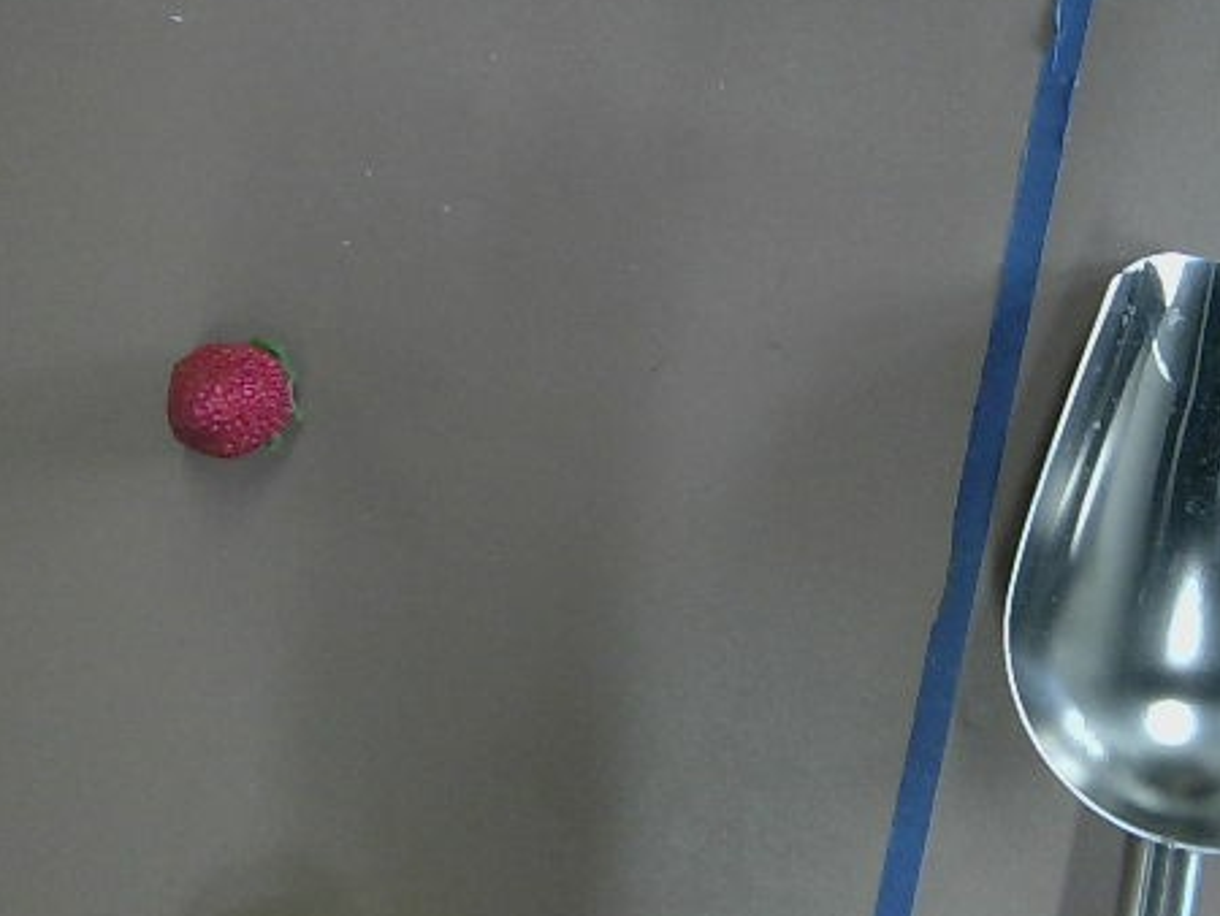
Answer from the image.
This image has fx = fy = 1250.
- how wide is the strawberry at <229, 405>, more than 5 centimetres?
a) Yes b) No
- b
